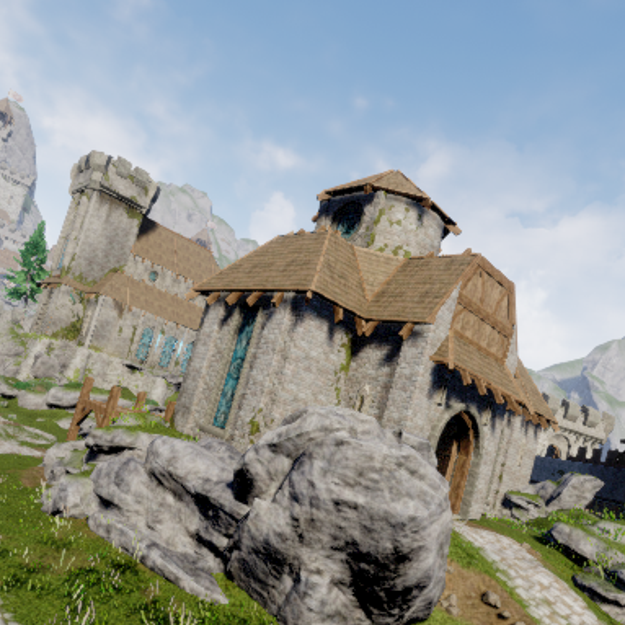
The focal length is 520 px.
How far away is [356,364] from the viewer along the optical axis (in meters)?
19.4

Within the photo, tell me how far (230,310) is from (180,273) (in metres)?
43.1

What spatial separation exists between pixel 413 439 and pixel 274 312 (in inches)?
274

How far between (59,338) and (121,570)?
145 feet

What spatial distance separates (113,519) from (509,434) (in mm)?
21842

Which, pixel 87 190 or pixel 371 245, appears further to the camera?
pixel 87 190

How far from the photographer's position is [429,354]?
57.9 feet

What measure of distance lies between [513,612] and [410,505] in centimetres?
471

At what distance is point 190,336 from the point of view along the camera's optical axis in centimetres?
5962

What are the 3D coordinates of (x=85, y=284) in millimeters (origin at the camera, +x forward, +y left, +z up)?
(53413, 24223, 2990)

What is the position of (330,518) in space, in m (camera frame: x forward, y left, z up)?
(11.65, -0.39, -4.68)

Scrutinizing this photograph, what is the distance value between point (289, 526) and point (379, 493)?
7.77ft

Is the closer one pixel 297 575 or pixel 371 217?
pixel 297 575

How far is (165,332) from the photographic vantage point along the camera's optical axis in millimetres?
57271

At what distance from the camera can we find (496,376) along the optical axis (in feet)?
65.9

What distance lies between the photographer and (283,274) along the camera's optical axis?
62.7 ft

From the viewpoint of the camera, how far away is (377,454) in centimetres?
1154

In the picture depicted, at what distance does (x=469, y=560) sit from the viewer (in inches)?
570

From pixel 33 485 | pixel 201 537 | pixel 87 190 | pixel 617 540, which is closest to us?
pixel 201 537

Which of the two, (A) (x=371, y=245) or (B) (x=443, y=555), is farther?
(A) (x=371, y=245)

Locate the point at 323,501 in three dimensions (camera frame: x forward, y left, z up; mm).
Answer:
(11598, -238, -4285)

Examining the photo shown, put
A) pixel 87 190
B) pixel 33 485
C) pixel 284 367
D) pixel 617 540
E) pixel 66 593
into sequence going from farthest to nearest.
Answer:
pixel 87 190 → pixel 33 485 → pixel 617 540 → pixel 284 367 → pixel 66 593

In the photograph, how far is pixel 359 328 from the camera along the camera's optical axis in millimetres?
19130
